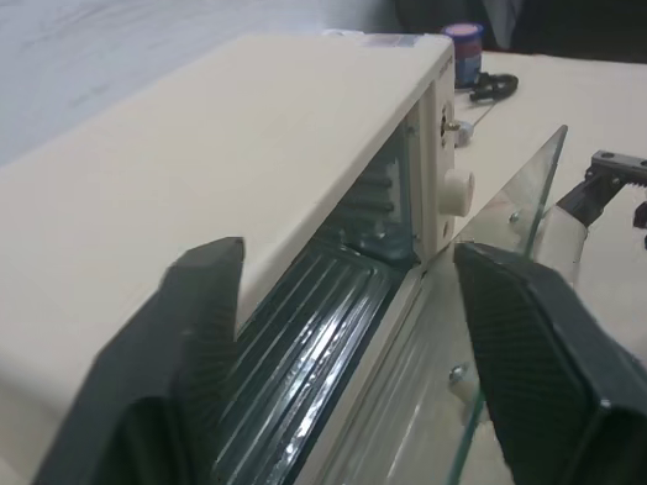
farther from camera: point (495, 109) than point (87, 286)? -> Yes.
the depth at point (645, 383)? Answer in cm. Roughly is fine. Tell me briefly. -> By my estimate, point (645, 383) is 6 cm from the camera.
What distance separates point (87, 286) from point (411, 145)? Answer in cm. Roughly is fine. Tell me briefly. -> The 3D distance between point (87, 286) and point (411, 145) comes to 22 cm.
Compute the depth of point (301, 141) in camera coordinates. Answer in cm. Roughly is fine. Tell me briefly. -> In camera coordinates, point (301, 141) has a depth of 23 cm.
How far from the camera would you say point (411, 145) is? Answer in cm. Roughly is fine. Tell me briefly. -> Point (411, 145) appears at a camera distance of 32 cm.
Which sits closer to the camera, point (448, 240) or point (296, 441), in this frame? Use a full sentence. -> Comparing point (448, 240) and point (296, 441), the smaller distance from the camera belongs to point (296, 441).
